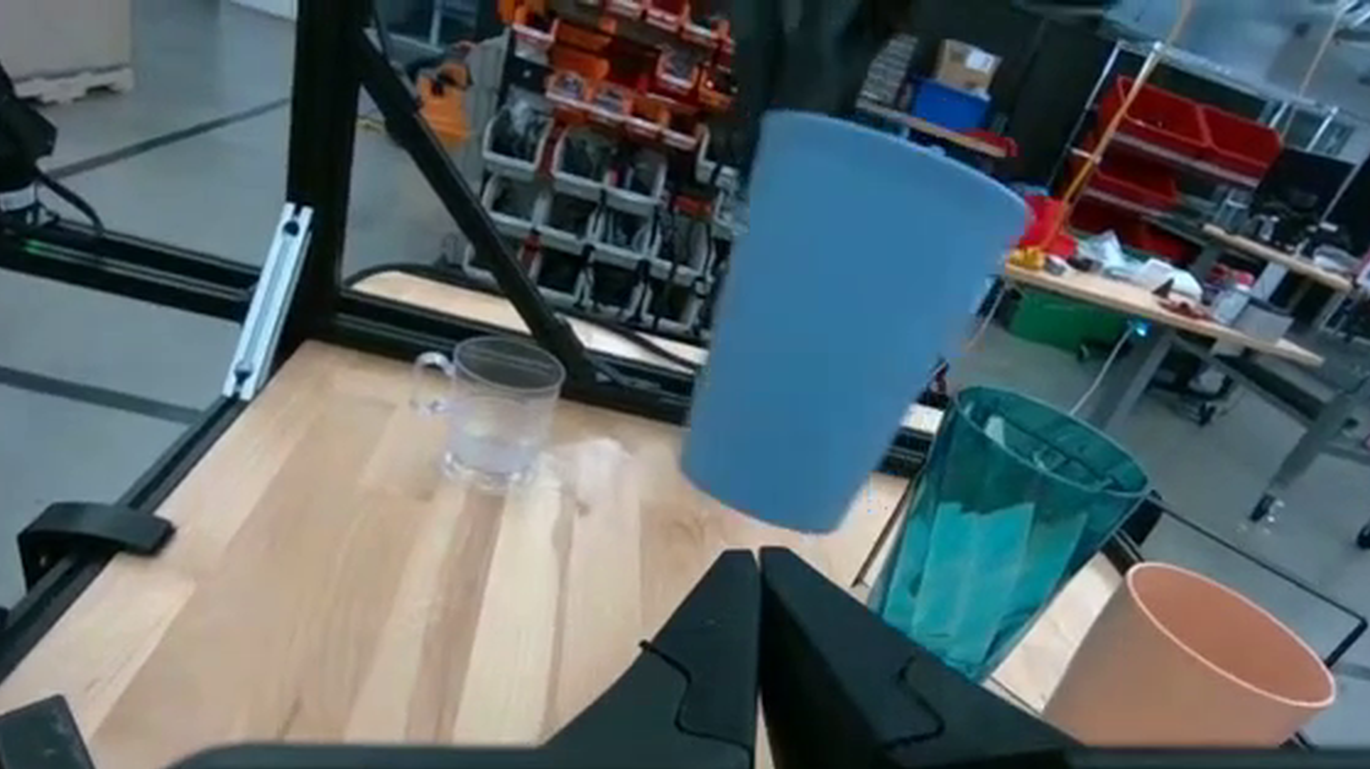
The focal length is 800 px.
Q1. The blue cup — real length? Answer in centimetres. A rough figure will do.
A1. 11 cm.

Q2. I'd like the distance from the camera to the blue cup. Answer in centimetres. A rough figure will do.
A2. 21 cm.

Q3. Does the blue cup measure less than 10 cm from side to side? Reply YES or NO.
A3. YES.

